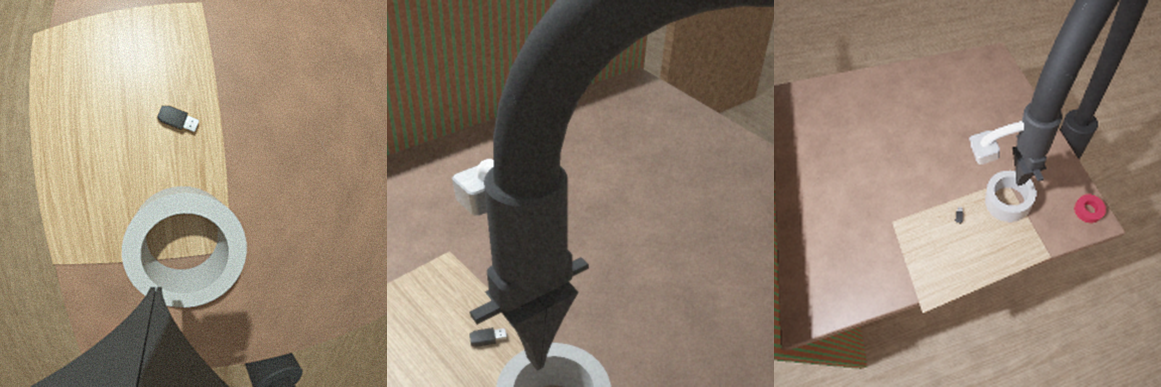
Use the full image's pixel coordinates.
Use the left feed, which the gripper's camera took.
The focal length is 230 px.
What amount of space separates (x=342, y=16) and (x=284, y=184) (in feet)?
0.93

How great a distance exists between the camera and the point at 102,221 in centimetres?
22.4

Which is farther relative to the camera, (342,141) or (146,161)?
(342,141)

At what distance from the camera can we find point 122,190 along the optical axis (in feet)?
0.73

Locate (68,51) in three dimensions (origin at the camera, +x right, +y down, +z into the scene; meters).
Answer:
(-0.135, -0.159, 0.192)

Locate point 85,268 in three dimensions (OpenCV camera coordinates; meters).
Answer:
(-0.122, 0.087, 0.233)

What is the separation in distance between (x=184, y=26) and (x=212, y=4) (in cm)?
5.1

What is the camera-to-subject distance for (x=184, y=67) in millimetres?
210

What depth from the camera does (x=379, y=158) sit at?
0.25 metres

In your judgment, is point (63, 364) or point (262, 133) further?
point (63, 364)

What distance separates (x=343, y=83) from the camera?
232 millimetres

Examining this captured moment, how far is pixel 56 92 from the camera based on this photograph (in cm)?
19.8

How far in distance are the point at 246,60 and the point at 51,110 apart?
0.22 meters

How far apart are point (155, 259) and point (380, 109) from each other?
0.37m

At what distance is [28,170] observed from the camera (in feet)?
2.57

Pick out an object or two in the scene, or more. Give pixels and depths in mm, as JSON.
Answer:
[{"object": "plug", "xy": [177, 118], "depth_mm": 209}]

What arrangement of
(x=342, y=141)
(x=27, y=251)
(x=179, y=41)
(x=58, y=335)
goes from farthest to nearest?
(x=58, y=335) > (x=27, y=251) > (x=342, y=141) > (x=179, y=41)

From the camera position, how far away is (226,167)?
232 millimetres
